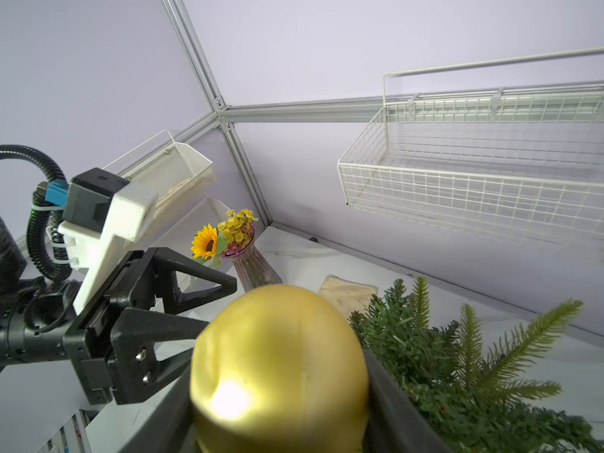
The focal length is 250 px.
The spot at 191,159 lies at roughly 61 centimetres from the camera.
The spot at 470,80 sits 37 centimetres from the camera.
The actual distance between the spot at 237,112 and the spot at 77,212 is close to 57 centimetres.
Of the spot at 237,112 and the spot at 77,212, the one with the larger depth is the spot at 237,112.
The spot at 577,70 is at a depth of 31 centimetres.
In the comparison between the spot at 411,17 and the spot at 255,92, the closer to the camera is the spot at 411,17.
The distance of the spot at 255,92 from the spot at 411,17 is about 37 centimetres.
